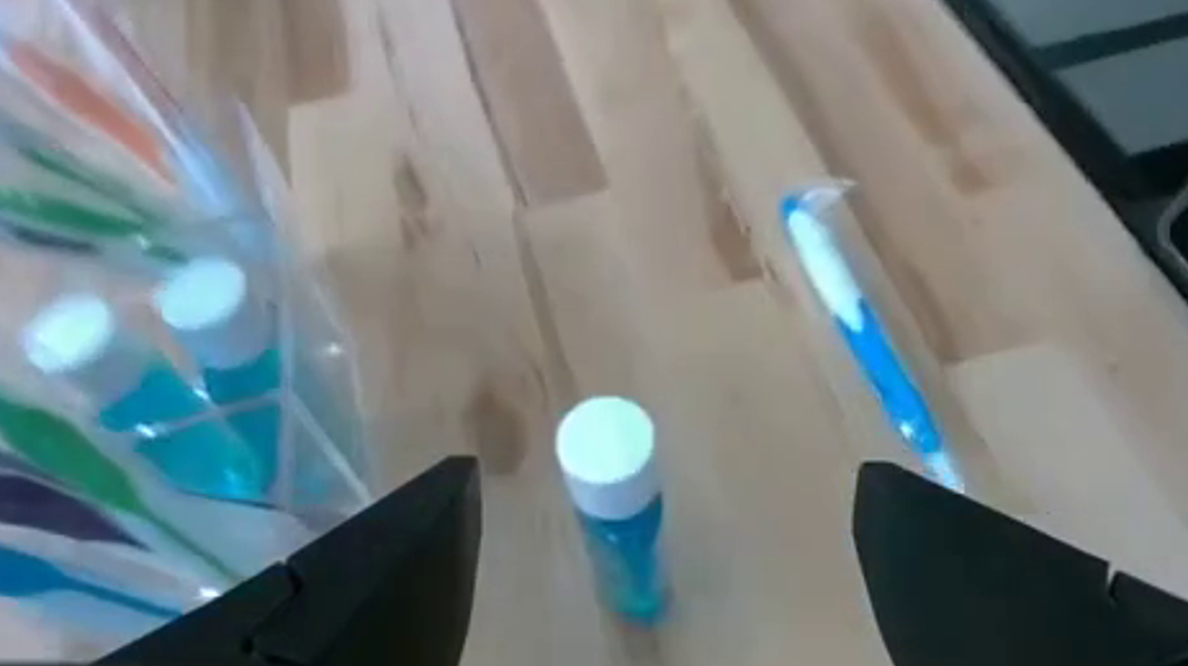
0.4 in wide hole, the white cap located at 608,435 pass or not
No
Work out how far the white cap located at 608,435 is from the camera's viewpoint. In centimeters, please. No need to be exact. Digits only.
19
